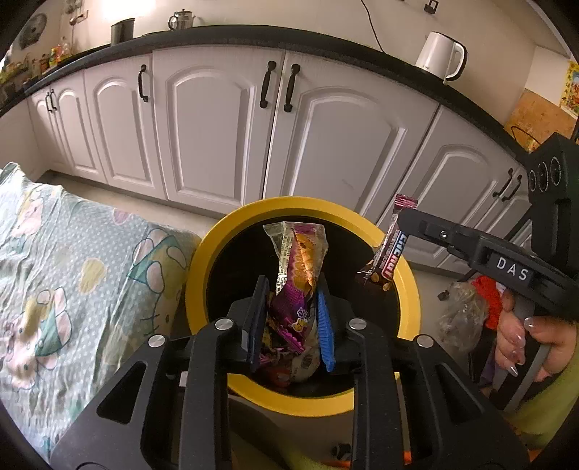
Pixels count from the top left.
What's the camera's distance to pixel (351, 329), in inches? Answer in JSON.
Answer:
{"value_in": 2.9}
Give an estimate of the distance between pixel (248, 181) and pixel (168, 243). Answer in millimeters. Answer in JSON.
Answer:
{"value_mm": 530}
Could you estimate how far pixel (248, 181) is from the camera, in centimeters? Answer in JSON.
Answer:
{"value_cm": 68.8}
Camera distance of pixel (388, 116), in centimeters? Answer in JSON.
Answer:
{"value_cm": 45.9}
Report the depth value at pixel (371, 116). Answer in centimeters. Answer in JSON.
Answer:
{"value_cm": 46.9}
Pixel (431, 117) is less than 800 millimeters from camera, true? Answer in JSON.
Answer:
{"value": true}
